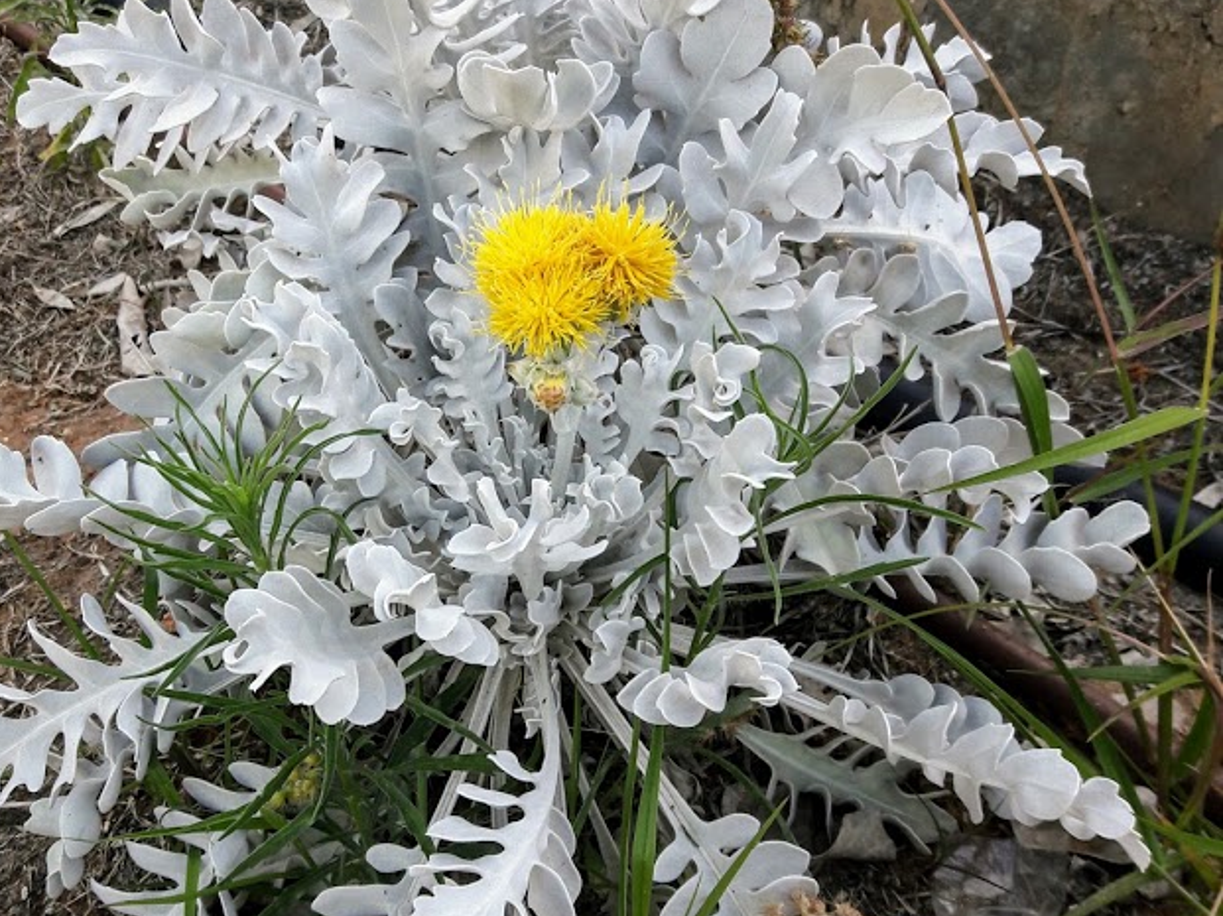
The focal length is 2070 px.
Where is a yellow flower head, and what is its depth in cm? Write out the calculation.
Location: (568, 272)
Opposite edges: (479, 292), (674, 247)
Size in pixels = √((674 − 479)² + (292 − 247)²) = 200 px
True size ≈ 6.2 cm
Depth = focal length × true size / size in pixels = 2070 × 6.2 / 200 = 64.2 cm
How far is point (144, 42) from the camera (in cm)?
75.6
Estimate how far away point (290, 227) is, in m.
0.708
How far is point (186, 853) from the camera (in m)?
0.710
